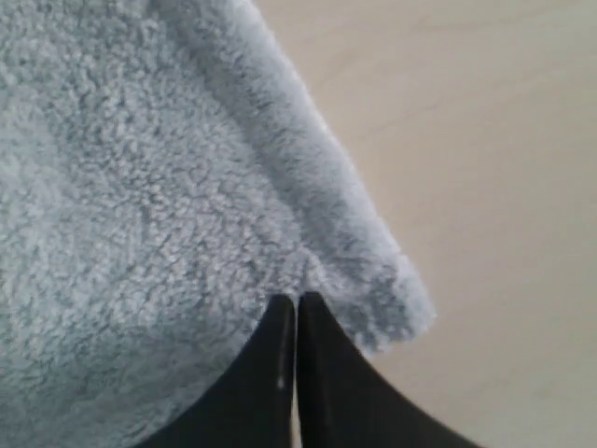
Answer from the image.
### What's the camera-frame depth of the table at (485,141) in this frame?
approx. 13.2 centimeters

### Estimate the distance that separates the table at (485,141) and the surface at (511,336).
approx. 6.1 centimeters

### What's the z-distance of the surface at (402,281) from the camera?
approx. 13.2 centimeters

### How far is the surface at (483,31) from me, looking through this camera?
approx. 12.6 centimeters

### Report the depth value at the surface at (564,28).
approx. 12.7 centimeters

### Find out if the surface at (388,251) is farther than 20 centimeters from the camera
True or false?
false

